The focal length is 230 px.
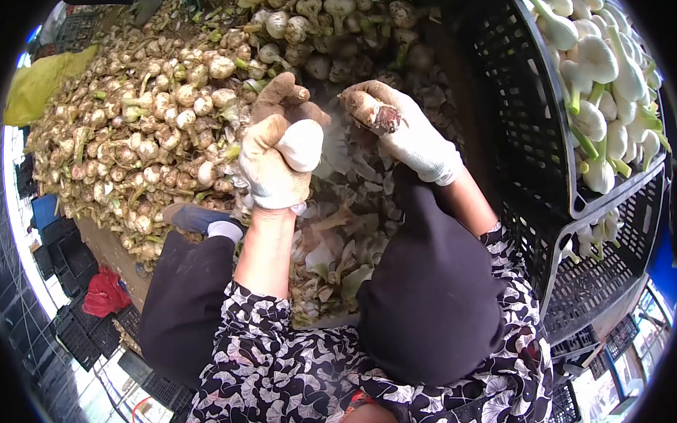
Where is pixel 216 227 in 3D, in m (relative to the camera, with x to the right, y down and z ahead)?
(-0.295, 0.038, 0.500)

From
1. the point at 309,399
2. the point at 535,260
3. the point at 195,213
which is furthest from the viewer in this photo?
the point at 195,213

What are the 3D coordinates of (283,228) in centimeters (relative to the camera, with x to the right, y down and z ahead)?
(-6.3, 2.0, 25.8)

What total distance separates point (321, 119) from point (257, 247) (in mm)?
157

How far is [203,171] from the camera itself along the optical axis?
465mm

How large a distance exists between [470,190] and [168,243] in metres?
0.52

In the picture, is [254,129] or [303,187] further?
[303,187]

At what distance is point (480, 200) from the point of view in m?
0.23

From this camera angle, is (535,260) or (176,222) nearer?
(535,260)

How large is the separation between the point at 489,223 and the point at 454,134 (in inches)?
10.60

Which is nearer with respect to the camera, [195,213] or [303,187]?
[303,187]

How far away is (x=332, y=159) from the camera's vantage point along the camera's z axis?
0.45 metres

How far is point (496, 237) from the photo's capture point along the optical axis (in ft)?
0.78

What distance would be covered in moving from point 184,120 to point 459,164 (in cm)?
49.6

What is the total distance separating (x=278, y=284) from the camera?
275 millimetres

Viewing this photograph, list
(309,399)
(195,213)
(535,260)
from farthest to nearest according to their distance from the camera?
(195,213) > (535,260) > (309,399)

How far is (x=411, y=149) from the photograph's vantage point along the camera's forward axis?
0.675 ft

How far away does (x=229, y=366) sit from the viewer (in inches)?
7.50

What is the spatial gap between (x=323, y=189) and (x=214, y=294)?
0.32 metres

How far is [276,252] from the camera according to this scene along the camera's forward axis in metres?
0.26

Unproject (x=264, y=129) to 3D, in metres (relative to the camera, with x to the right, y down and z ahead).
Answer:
(-0.067, -0.076, 0.194)

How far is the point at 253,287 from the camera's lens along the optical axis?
0.821 ft

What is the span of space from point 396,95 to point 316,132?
0.09 meters
